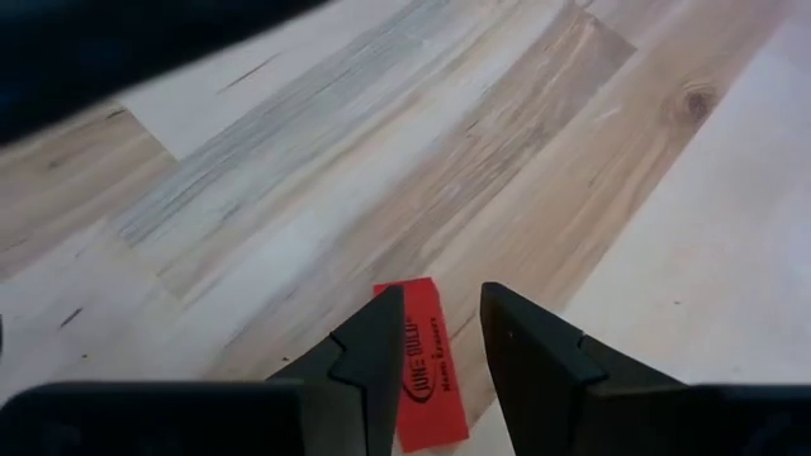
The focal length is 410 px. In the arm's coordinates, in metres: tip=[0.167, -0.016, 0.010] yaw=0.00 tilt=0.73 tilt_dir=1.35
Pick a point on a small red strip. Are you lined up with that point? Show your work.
Small red strip: pixel (425, 361)
Where the gripper would land if lowered vertically: (427, 316)
Gap right in the picture ~ -0.001 m
Gap up in the picture ~ -0.014 m
Picture right, in the arm's axes = (cos(yaw), sin(yaw)) = (cos(0.00), sin(0.00)) = (1.000, 0.000)
Picture up, in the arm's axes = (-sin(yaw), cos(yaw)) = (0.000, 1.000)
Move = gap right * picture right + gap up * picture up = -0.001 * (1.000, 0.000) + (-0.014) * (0.000, 1.000) = (-0.001, -0.014) m
New position = tip + move = (0.167, -0.016) + (-0.001, -0.014) = (0.166, -0.030) m
Length of the move = sqrt((-0.001)**2 + (-0.014)**2) = 0.014 m
Lined up (within 0.02 m)? 0.014 < 0.02, so yes
